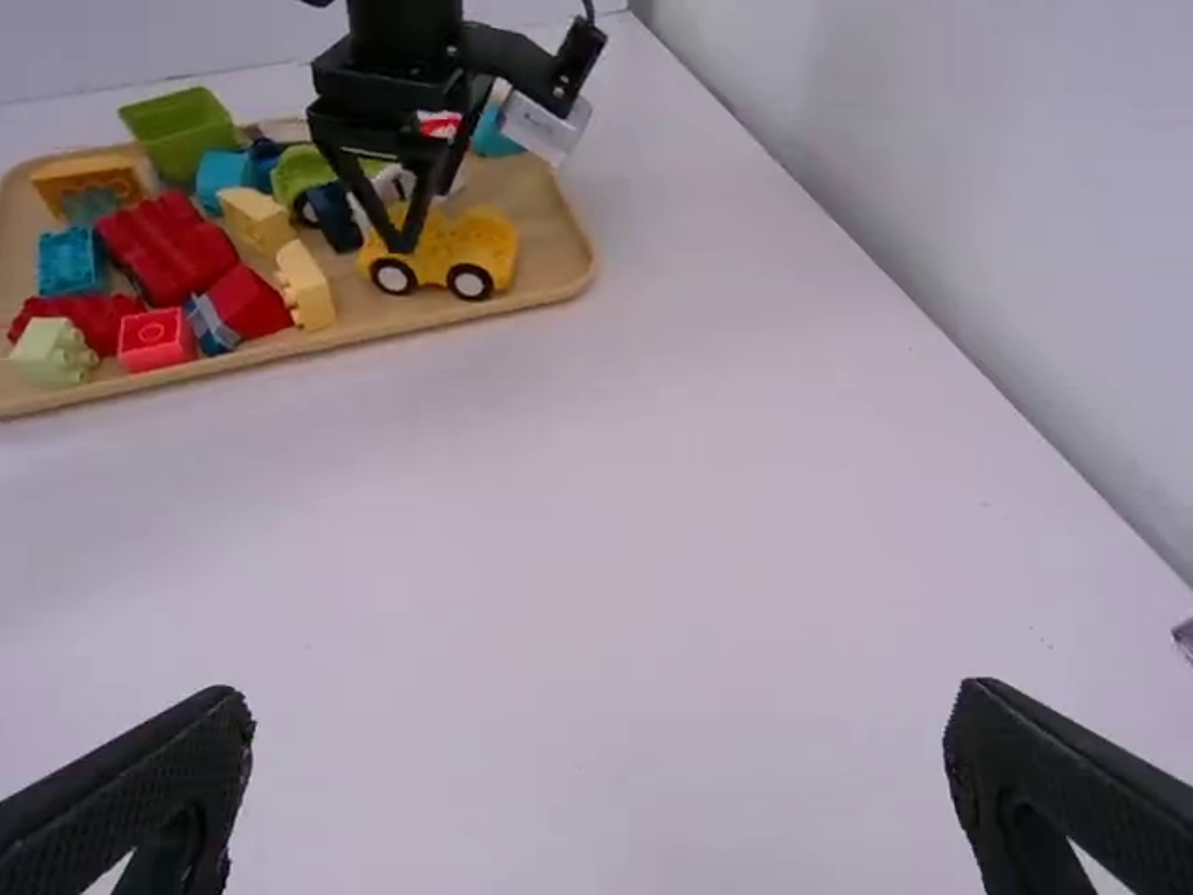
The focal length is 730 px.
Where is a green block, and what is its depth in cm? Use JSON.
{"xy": [179, 133], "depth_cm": 52.8}
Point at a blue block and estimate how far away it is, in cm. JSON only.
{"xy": [73, 260], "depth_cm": 44.3}
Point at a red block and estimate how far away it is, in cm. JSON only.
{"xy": [164, 247], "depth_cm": 44.9}
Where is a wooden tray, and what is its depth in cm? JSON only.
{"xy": [431, 314], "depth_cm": 44.0}
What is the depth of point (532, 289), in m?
0.467
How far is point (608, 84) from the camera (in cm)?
64.8
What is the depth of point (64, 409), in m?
0.402
